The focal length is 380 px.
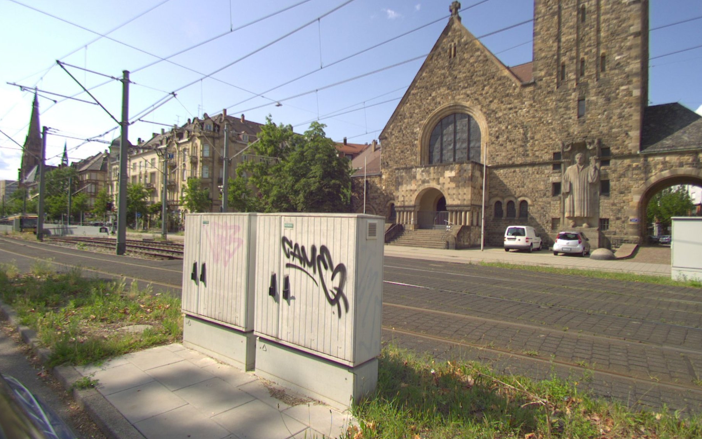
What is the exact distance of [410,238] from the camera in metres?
32.6

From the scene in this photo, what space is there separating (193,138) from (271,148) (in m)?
32.8

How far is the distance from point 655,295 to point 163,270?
12.6 m

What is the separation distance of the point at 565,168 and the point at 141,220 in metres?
71.3

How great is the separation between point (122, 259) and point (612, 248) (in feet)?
98.4

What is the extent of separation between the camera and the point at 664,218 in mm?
80670

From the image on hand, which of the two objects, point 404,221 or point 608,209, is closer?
point 608,209

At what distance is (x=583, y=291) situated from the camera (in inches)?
353

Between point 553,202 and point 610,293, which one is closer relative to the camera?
point 610,293

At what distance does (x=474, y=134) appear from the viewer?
3512 cm

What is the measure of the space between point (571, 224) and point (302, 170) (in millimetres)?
24708

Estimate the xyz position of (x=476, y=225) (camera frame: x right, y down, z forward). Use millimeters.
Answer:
(10497, 439, 32347)

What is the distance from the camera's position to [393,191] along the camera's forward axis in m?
40.0

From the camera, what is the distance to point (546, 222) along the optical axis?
30.3m

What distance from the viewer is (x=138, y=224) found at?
62.9 meters

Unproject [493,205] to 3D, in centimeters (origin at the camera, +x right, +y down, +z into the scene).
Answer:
(1220, -114, 3320)

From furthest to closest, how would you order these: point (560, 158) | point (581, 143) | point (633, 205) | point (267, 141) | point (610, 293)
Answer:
point (267, 141) → point (560, 158) → point (581, 143) → point (633, 205) → point (610, 293)

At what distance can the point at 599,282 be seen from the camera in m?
10.8

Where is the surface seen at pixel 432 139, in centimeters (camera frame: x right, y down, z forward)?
(796, -766, 3788)

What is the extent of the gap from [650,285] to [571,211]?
67.8ft

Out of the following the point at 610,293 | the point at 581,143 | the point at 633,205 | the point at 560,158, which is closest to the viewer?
the point at 610,293

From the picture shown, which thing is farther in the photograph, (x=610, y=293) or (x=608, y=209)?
(x=608, y=209)

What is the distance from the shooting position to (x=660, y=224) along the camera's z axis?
267 feet
